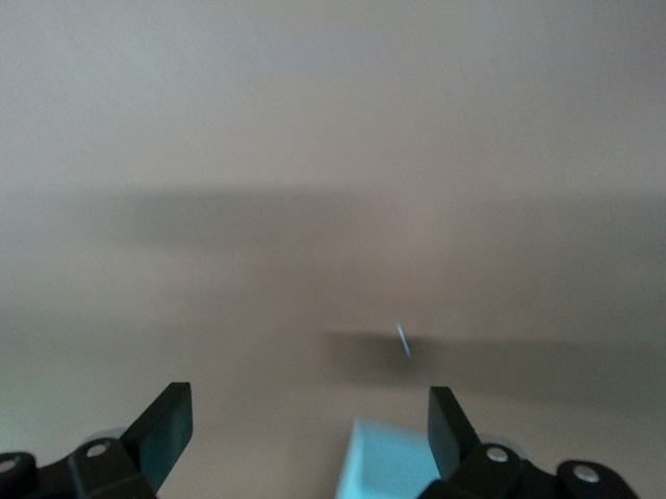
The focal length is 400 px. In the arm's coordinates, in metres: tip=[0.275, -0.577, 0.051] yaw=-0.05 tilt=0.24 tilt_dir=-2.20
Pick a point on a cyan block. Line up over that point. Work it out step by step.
Cyan block: at (389, 463)
Spot straight below the gripper: (331, 337)
Gap right in the image ≈ 0.033 m
Gap up in the image ≈ -0.060 m
Image right, in the arm's axes = (cos(yaw), sin(yaw)) = (cos(-0.05), sin(-0.05)) = (0.999, -0.050)
Image up, in the arm's axes = (-sin(yaw), cos(yaw)) = (0.050, 0.999)
Move = gap right · image right + gap up · image up = 0.033 · (0.999, -0.050) + (-0.060) · (0.050, 0.999) = (0.030, -0.062) m
Goal = tip + move = (0.275, -0.577) + (0.030, -0.062) = (0.305, -0.639) m
Length of the move = √(0.030² + (-0.062)²) = 0.069 m
Lined up before moving (within 0.02 m)? 0.069 ≥ 0.02, so no
